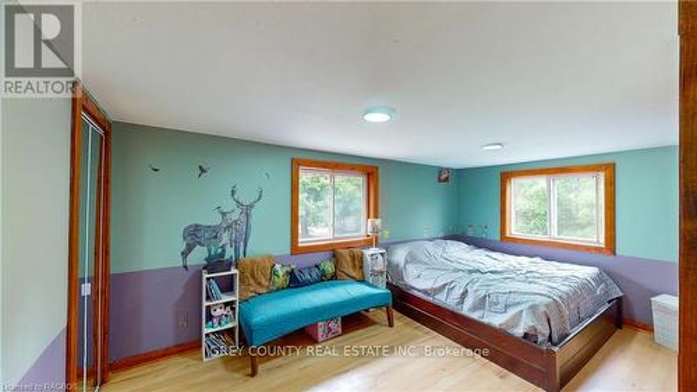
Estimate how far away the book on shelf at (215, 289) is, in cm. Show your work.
Endpoints: (212, 278), (215, 300)
Real span ~ 21.2 cm
Span in pixels = sqrt((215 - 212)**2 + (300 - 278)**2) = 22 px
Focal length ~ 270 px
Depth = focal length * real span / span in pixels = 270 * 21.2 / 22 = 260.2 cm
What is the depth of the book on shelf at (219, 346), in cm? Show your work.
Endpoints: (203, 344), (236, 344)
Real span ~ 30.7 cm
Span in pixels = 236 - 203 = 33 px
Depth = focal length * real span / span in pixels = 270 * 30.7 / 33 = 251.2 cm
